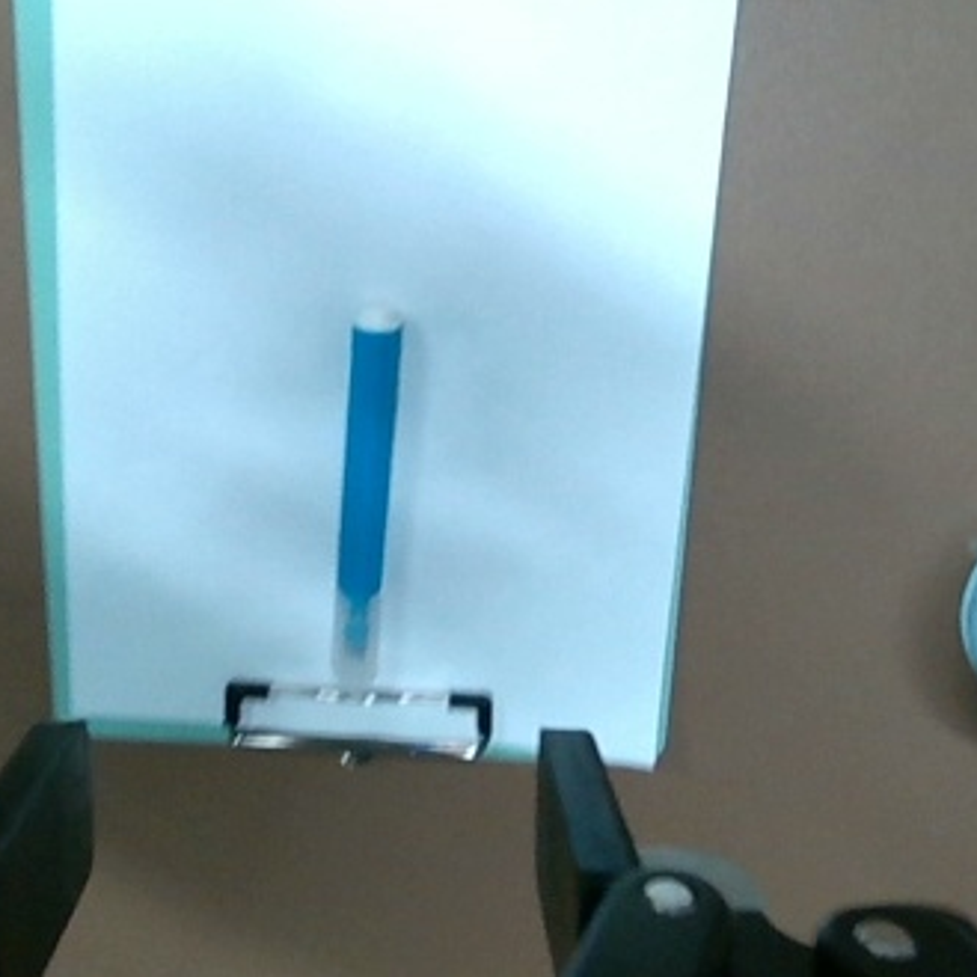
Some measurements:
1. To aim straight at the blue marker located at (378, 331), how far up or down in the tool frame should the gripper travel, in m? Digits only. Count up as positive.
+0.05
2. Up or down from the gripper's aim in the wrist cam: how far to the clipboard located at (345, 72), in m? Digits only. Count up as positive.
+0.13
